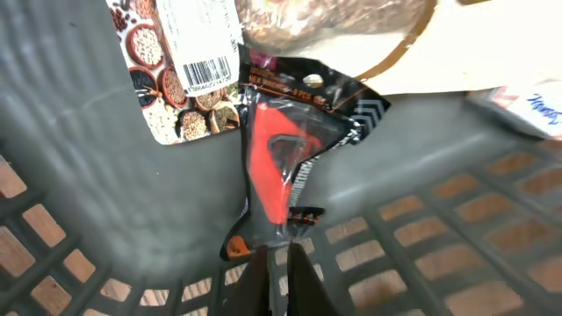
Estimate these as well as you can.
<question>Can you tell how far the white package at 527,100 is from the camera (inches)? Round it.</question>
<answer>7</answer>
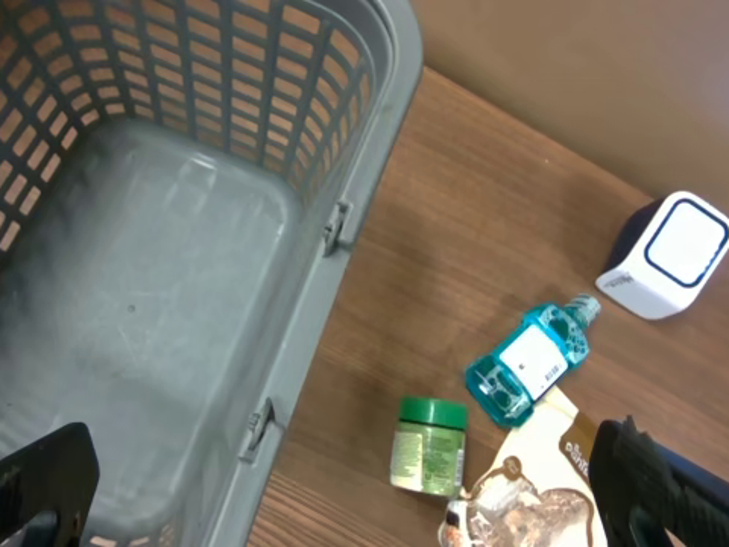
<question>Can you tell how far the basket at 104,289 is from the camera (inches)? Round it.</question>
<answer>18</answer>
